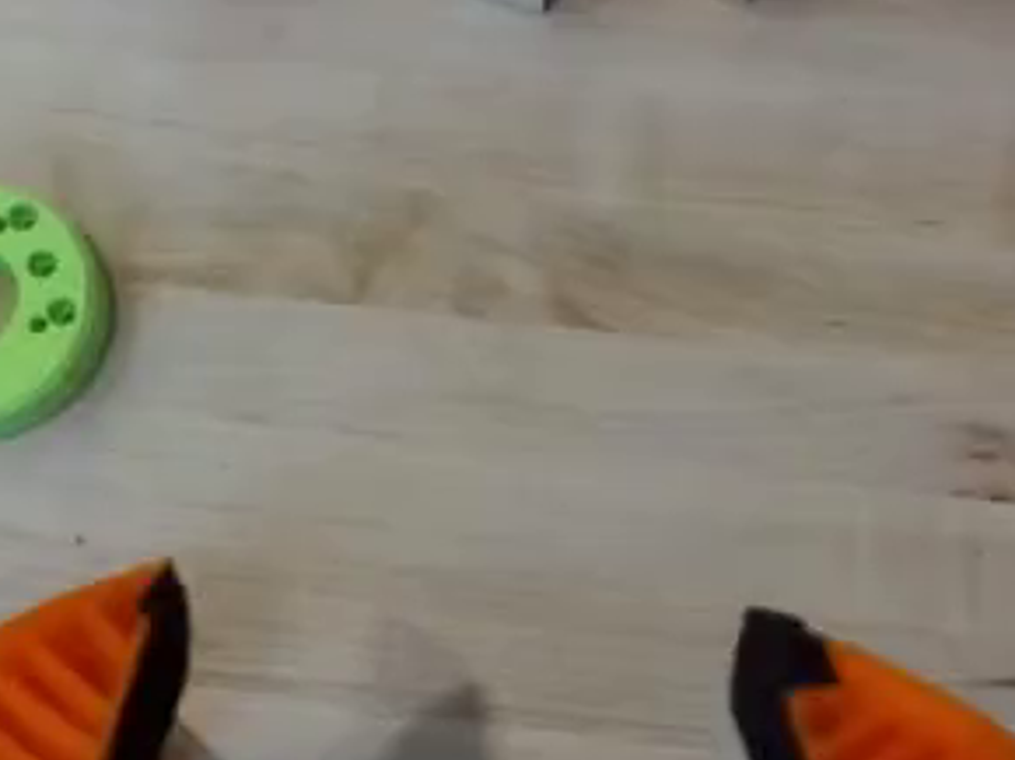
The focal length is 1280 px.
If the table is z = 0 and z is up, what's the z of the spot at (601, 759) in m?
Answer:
Its height is 0.000m.
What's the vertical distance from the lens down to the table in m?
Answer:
The camera is at 0.411m.
